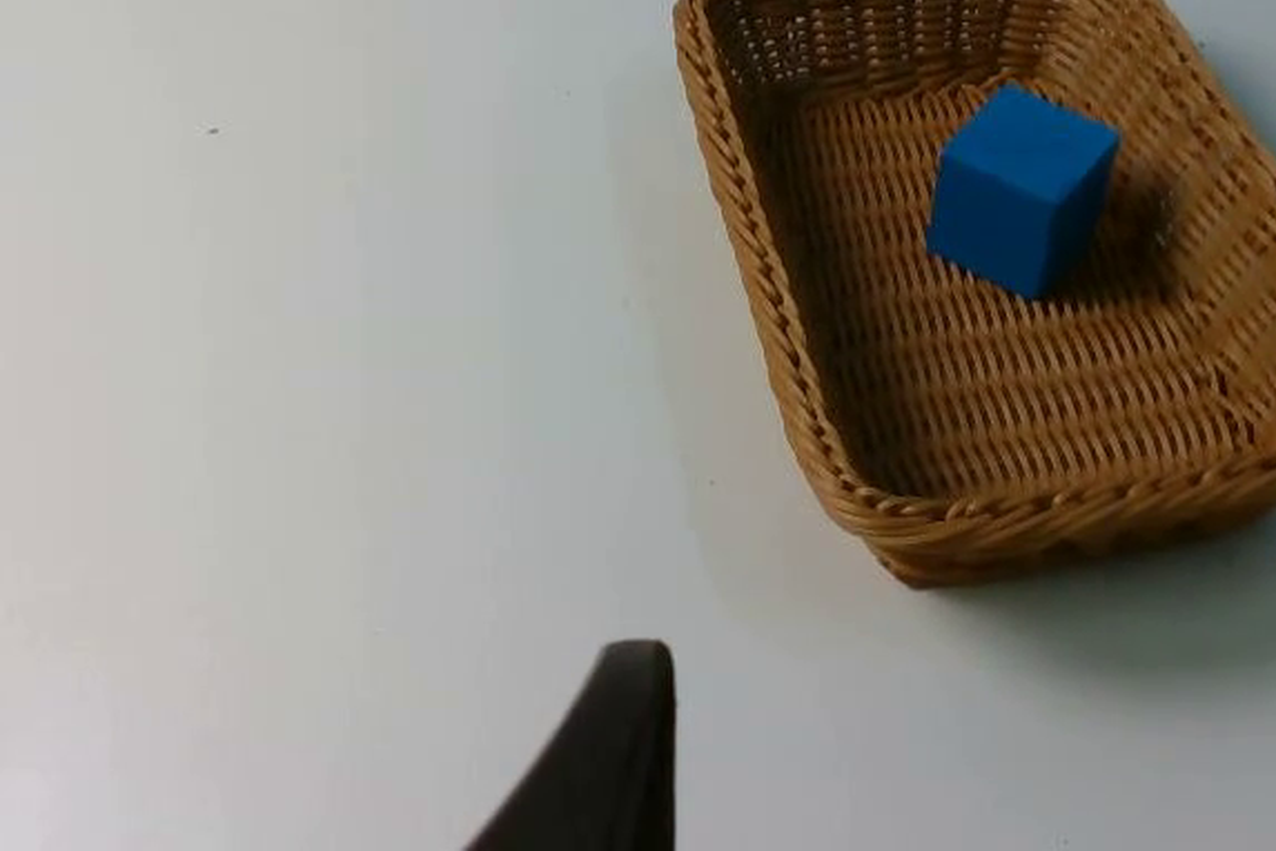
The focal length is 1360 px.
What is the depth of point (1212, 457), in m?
0.473
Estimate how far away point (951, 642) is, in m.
0.442
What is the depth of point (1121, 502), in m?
0.397
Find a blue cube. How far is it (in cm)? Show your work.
Location: (1023, 188)
Endpoints: (980, 277), (1054, 105)
Apparent size = √((1054 - 980)² + (277 - 105)²) = 187 px
Real size ≈ 7.0 cm
Distance from the camera = focal length × real size / apparent size = 1360 × 7.0 / 187 = 50.9 cm
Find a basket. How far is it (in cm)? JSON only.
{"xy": [735, 228], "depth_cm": 47.9}
